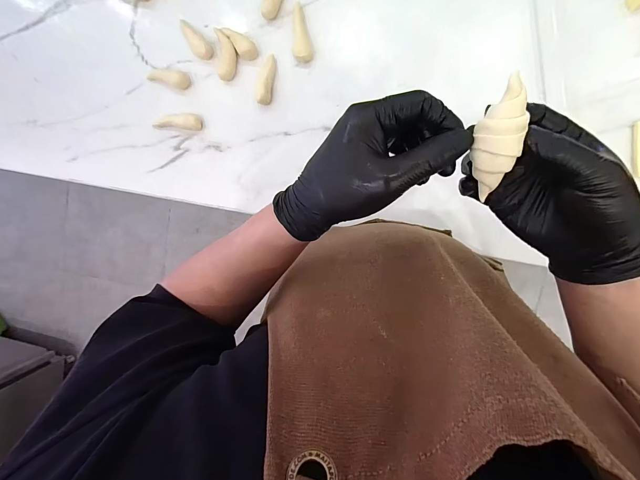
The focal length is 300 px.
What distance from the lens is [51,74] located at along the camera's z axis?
60.1cm

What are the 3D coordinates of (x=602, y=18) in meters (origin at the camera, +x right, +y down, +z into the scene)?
(0.415, -0.326, 0.442)

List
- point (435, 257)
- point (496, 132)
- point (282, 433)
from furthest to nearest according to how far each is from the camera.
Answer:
point (435, 257), point (496, 132), point (282, 433)

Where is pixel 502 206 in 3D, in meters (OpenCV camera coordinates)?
(0.158, -0.029, 0.261)

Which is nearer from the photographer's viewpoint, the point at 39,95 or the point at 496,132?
the point at 496,132

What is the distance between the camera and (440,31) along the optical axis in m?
0.48

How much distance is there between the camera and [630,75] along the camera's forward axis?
1.474ft

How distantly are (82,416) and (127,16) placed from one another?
65.3 cm

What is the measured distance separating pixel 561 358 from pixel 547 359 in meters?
0.01

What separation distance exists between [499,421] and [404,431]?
0.05 m

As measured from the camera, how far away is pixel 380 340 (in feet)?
0.66

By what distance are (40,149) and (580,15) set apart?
3.205 ft

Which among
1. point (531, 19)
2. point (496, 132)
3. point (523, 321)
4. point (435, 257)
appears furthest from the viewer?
point (531, 19)

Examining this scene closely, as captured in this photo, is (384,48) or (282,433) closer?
(282,433)

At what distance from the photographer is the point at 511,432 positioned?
0.378 ft

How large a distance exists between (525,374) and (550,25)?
1.811 ft

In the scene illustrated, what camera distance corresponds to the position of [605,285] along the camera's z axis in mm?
236

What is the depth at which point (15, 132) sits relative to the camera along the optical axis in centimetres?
62.6

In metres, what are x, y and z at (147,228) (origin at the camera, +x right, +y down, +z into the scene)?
(-0.955, -0.063, 1.668)

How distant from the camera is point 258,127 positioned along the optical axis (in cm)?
53.3

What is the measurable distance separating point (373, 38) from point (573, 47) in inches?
11.68

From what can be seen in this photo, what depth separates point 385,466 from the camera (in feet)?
0.46

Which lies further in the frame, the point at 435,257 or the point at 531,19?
the point at 531,19
